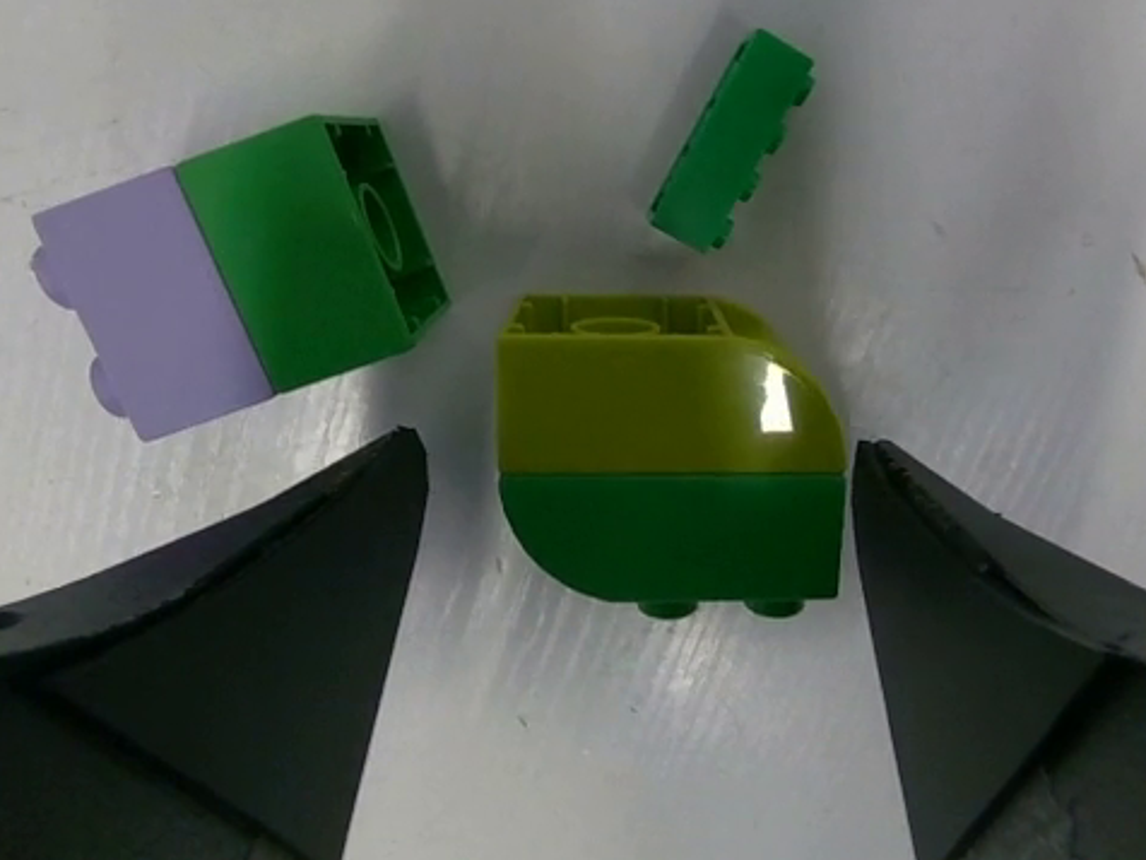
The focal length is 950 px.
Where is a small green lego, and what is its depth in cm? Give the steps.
Position in the image: (733, 138)
Opposite edges: (677, 240), (788, 43)
Span in the image = √((788 - 677)² + (240 - 43)²) = 226 px
True span ≈ 3.2 cm
Depth = focal length · true span / span in the image = 950 · 3.2 / 226 = 13.5 cm
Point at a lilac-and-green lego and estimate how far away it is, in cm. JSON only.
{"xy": [232, 278], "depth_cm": 11.8}
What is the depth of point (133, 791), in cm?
7.1
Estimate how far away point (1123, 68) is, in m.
0.151
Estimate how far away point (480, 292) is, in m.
0.151
